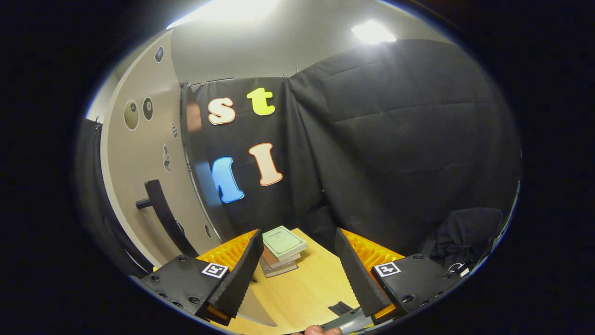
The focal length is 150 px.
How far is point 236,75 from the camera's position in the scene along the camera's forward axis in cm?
90.0

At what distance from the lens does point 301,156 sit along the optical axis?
104.2 centimetres

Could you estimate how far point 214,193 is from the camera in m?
0.560

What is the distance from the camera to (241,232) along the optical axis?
0.868 m

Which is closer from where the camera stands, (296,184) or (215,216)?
(215,216)

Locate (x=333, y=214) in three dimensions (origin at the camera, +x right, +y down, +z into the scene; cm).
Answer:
(25.1, 35.5, 100.4)

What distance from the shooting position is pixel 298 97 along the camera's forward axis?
3.300 feet

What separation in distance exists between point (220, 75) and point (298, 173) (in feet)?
3.636

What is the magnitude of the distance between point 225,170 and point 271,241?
531mm

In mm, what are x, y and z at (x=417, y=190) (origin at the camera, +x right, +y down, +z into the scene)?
(640, 116, 610)

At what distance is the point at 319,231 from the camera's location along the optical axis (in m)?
1.091

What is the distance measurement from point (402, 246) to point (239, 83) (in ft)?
5.810

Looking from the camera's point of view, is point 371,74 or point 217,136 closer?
point 371,74

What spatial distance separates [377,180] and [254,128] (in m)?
0.866

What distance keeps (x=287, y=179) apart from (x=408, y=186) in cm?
79.0

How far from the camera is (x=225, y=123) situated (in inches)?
33.16

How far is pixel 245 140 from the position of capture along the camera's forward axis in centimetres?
91.8

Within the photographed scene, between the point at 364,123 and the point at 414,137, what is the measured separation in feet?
0.977

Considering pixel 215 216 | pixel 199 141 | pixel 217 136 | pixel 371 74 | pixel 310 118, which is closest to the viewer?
pixel 215 216

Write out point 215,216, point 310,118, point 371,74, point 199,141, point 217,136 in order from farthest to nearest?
point 310,118, point 217,136, point 371,74, point 199,141, point 215,216

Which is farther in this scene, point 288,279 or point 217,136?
point 217,136

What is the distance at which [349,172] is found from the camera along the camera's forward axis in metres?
0.863

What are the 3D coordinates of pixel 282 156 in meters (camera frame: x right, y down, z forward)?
(-0.113, -0.119, 1.036)
